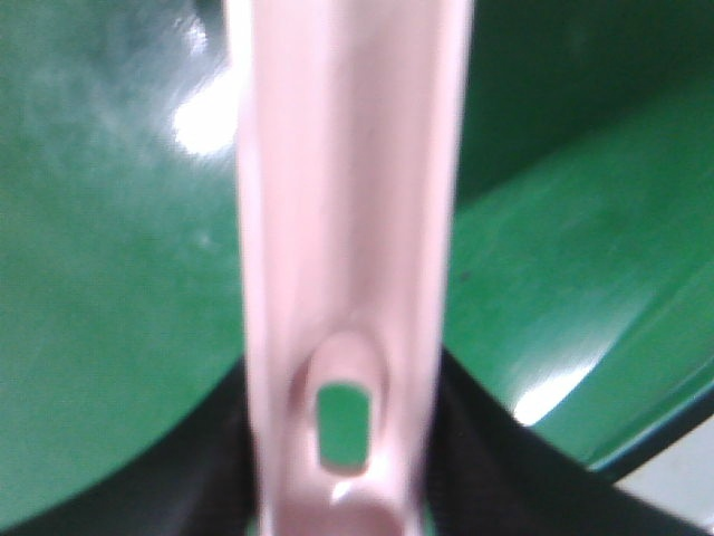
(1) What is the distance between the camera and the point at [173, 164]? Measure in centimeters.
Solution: 16.0 centimeters or so.
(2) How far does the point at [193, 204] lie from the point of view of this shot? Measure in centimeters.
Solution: 16.7 centimeters from the camera.
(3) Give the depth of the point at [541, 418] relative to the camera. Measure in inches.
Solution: The depth is 8.5 inches.
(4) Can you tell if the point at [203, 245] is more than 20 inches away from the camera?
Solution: No.
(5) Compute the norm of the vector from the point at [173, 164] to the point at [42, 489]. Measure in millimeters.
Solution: I get 209 millimeters.
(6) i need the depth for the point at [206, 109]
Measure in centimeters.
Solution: Approximately 14.9 centimeters.
